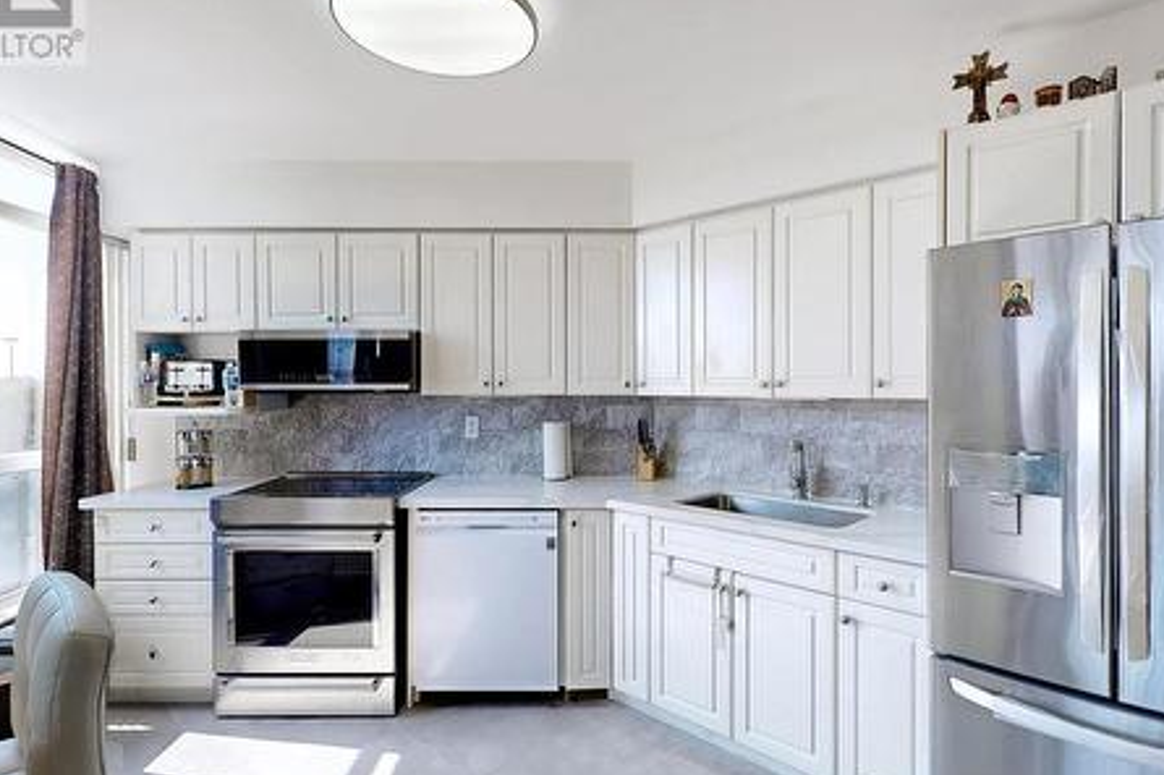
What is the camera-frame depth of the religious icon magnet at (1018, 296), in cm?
160.5
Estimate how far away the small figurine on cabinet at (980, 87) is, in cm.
188.7
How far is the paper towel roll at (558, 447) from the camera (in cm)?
337.9
